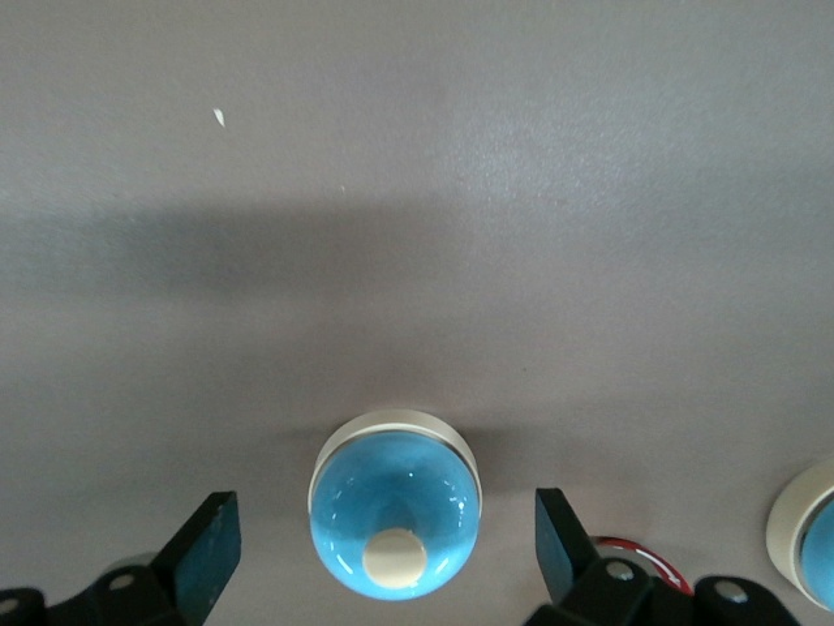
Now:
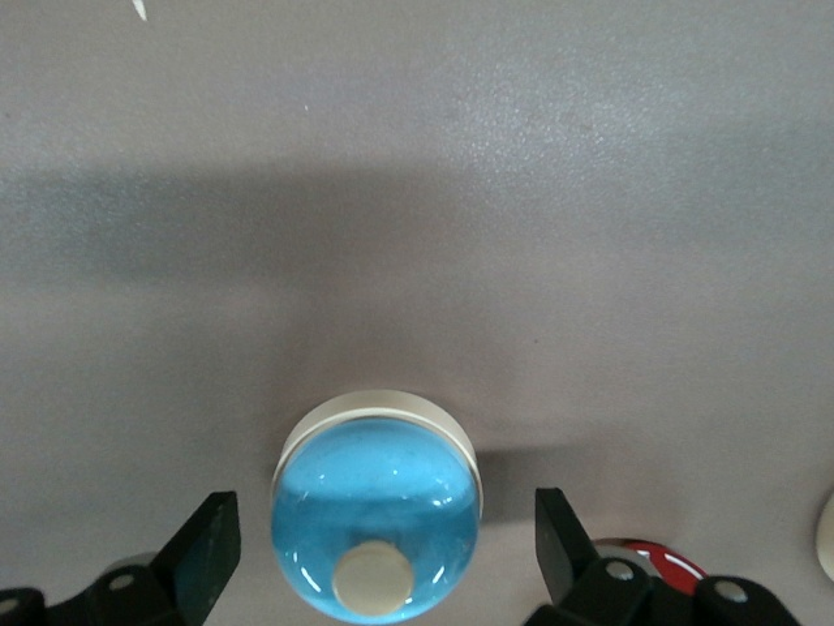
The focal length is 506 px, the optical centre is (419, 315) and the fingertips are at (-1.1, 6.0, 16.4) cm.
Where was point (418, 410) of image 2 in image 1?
[430, 425]
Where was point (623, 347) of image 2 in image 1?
[596, 374]
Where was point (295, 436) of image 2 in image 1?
[329, 446]
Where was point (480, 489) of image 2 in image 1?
[479, 491]
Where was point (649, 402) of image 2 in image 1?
[619, 420]
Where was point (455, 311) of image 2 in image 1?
[459, 345]
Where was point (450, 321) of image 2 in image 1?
[455, 353]
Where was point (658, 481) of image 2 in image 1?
[629, 487]
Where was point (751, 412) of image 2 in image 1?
[705, 428]
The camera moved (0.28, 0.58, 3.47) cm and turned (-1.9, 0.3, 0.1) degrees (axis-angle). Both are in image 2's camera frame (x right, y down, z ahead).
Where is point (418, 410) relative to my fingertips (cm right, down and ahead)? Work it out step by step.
Same point in image 1: (430, 425)
Lens distortion: small
Corrected for the turn = (430, 425) rotated by (1.9, -0.3, -0.1) degrees = (427, 408)
Parallax in x = 427 - 418 = 9 px, too small to triangulate
Depth ≈ 14.8 cm
Right of the camera = (x - centre x) · depth / focal length = (418 - 419) · 14.8 / 506 = 0.0 cm
Down from the camera = (y - centre y) · depth / focal length = (410 - 315) · 14.8 / 506 = 2.8 cm
From the fingertips = (right, down, depth) - fingertips = (0.0, 2.8, 14.8) - (-1.1, 6.0, 16.4) = (1.1, -3.2, -1.6) cm
Is that point where the fingertips would close? no
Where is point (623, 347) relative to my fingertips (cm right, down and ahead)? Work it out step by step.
Same point in image 1: (596, 374)
Lens distortion: small
Corrected for the turn = (596, 374) rotated by (1.9, -0.3, -0.1) degrees = (593, 357)
Parallax in x = 593 - 623 = -30 px
Pixels from centre = 593 - 419 = 174 px
Depth = (focal length · move right - pixels from centre · move ahead) / parallax = (506 · 0.28 - 174 · 3.47) / (-30) = (141.68 - 603.78) / (-30) = -462.1 / (-30) = 15.4 cm
Right of the camera = (x - centre x) · depth / focal length = (623 - 419) · 15.4 / 506 = 6.2 cm
Down from the camera = (y - centre y) · depth / focal length = (347 - 315) · 15.4 / 506 = 1.0 cm
From the fingertips = (right, down, depth) - fingertips = (6.2, 1.0, 15.4) - (-1.1, 6.0, 16.4) = (7.3, -5.0, -1.0) cm
Is that point where the fingertips would close? no
